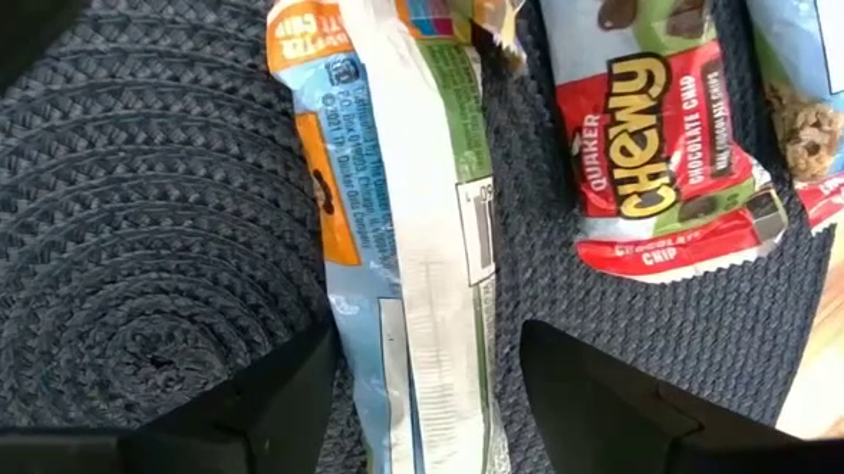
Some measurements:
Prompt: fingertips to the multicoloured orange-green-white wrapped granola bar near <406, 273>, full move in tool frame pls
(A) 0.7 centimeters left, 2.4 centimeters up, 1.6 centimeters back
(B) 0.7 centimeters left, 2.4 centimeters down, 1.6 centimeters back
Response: (A) 0.7 centimeters left, 2.4 centimeters up, 1.6 centimeters back

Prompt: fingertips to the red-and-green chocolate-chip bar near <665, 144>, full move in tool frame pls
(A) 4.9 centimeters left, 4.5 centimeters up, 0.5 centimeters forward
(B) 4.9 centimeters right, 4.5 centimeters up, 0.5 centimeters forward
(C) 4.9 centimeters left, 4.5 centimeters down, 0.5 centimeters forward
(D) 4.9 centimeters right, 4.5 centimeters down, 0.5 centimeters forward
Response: (B) 4.9 centimeters right, 4.5 centimeters up, 0.5 centimeters forward

